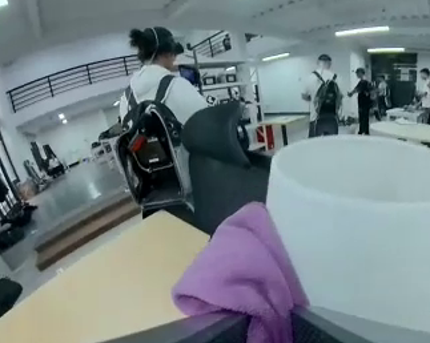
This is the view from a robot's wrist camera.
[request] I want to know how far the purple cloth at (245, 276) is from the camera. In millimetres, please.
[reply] 100 millimetres or so.
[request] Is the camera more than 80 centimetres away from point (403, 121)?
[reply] Yep
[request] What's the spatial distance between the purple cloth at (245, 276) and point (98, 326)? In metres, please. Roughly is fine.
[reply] Approximately 0.57 metres.
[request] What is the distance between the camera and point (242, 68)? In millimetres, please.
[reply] Close to 3944 millimetres.
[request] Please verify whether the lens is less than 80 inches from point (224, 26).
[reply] Nope
